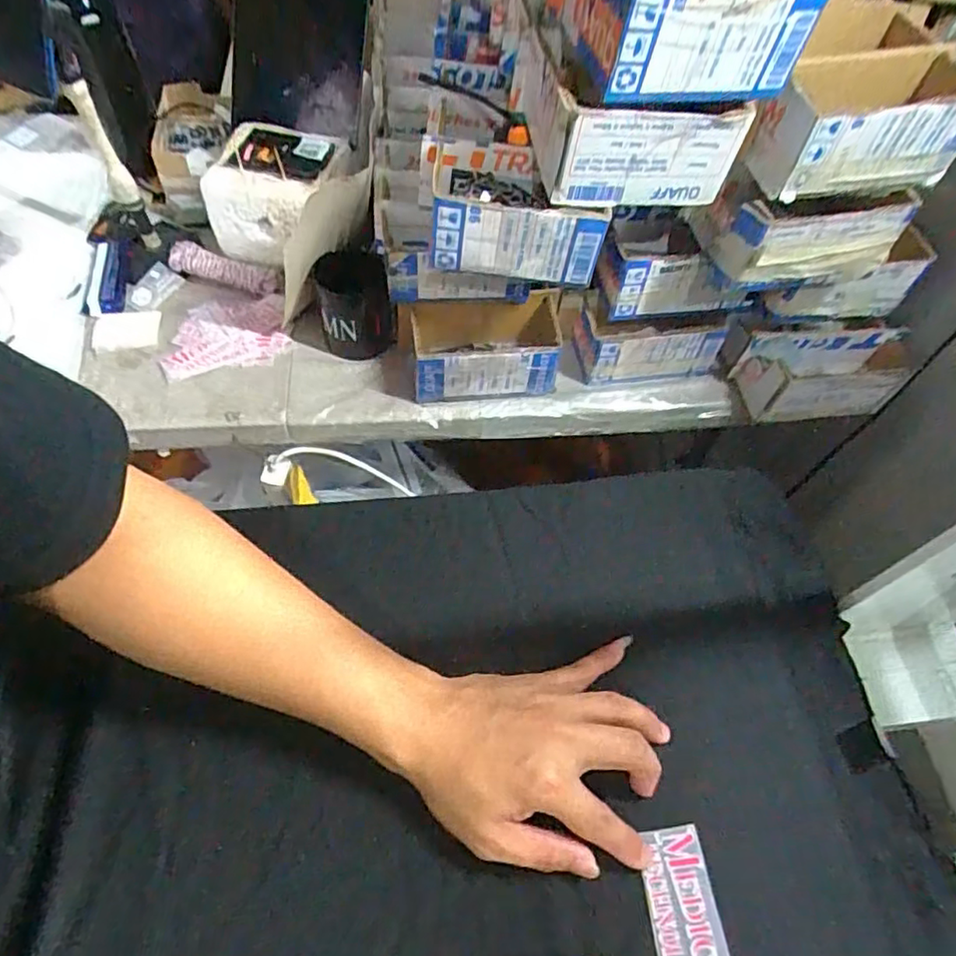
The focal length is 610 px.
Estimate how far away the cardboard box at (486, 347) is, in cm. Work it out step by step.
Endpoints: (412, 342), (562, 342)
True size ≈ 16.8 cm
Size in pixels = 562 − 412 = 150 px
Depth = focal length × true size / size in pixels = 610 × 16.8 / 150 = 68.3 cm
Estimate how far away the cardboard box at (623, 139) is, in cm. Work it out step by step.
Endpoints: (518, 59), (745, 138)
True size ≈ 20.3 cm
Size in pixels = √((745 − 518)² + (138 − 59)²) = 240 px
Depth = focal length × true size / size in pixels = 610 × 20.3 / 240 = 51.6 cm
